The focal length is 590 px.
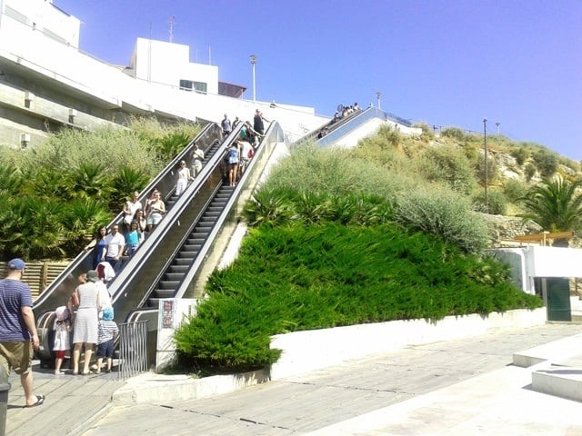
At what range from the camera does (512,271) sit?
19.9 meters

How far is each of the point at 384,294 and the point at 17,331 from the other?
8162 millimetres

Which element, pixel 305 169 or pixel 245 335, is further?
pixel 305 169

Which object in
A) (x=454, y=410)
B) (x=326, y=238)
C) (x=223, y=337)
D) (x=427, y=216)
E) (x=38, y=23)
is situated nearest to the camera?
(x=454, y=410)

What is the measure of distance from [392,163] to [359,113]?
33.1ft

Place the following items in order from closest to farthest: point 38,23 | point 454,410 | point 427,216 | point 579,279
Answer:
point 454,410 → point 427,216 → point 579,279 → point 38,23

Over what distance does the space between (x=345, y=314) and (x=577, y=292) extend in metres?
18.9

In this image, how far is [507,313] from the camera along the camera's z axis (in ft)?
56.2

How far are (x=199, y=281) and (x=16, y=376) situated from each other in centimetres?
364

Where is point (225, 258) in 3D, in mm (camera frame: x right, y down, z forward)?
(-1425, 887, 12953)

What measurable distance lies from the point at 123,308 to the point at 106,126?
17.3 meters

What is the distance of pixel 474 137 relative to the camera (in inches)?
2313

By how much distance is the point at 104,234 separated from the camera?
42.3 ft

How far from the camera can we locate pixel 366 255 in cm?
1425

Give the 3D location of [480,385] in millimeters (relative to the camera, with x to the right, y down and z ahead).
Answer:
(2556, 2262, 7969)

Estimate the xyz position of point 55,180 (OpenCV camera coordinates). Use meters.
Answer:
(-7.18, -1.15, 18.05)

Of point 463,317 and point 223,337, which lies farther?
point 463,317

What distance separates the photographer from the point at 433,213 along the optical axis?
57.4ft

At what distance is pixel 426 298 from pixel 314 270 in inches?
117

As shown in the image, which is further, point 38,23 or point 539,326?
point 38,23

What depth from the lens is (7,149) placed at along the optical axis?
868 inches

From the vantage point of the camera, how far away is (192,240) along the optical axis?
48.4 ft

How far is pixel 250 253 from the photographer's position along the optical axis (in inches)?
532
